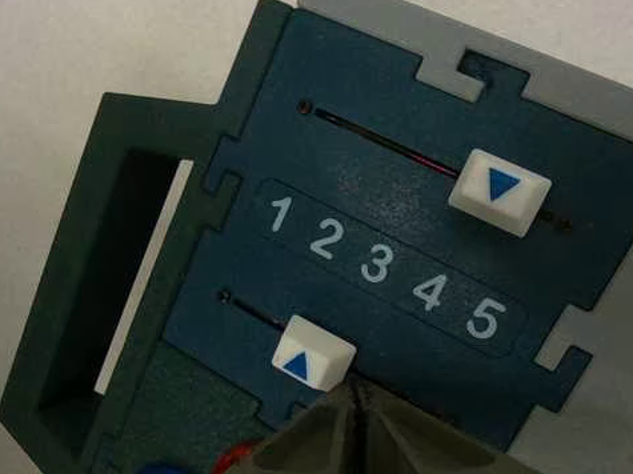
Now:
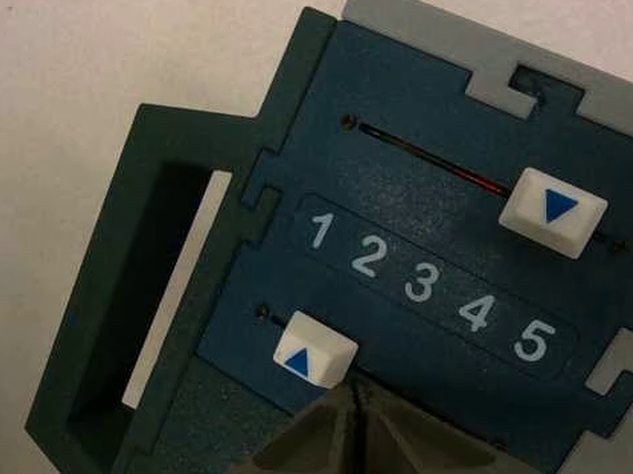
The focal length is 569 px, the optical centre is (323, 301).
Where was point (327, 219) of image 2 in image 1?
[285, 203]
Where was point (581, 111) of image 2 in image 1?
[526, 93]
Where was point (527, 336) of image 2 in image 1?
[478, 314]
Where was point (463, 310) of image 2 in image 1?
[417, 290]
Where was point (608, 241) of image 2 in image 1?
[554, 220]
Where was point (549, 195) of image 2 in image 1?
[492, 173]
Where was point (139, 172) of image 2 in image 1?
[104, 160]
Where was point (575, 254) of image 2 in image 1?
[521, 233]
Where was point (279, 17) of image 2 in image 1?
[247, 8]
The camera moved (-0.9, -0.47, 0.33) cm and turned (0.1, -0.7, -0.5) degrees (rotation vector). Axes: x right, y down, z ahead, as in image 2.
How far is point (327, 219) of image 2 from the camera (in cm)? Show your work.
Match in image 1: (285, 203)
Lens distortion: small
Corrected for the turn = (285, 203) rotated by (-0.1, 0.7, 0.5) degrees = (293, 204)
Disparity in x = 293 - 327 = -34 px
Pixels from centre = 293 - 323 = -30 px
Depth = (focal length * move right - pixels from centre * move ahead) / disparity = (569 * (-0.9) - (-30) * 0.33) / (-34) = (-512.1 - (-9.9)) / (-34) = -502.2 / (-34) = 14.8 cm
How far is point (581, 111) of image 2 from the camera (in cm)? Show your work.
Match in image 1: (526, 93)
Lens distortion: small
Corrected for the turn = (526, 93) rotated by (-0.1, 0.7, 0.5) degrees = (536, 95)
Disparity in x = 536 - 581 = -45 px
Pixels from centre = 536 - 323 = 213 px
Depth = (focal length * move right - pixels from centre * move ahead) / disparity = (569 * (-0.9) - 213 * 0.33) / (-45) = (-512.1 - 70.29) / (-45) = -582.39 / (-45) = 12.9 cm
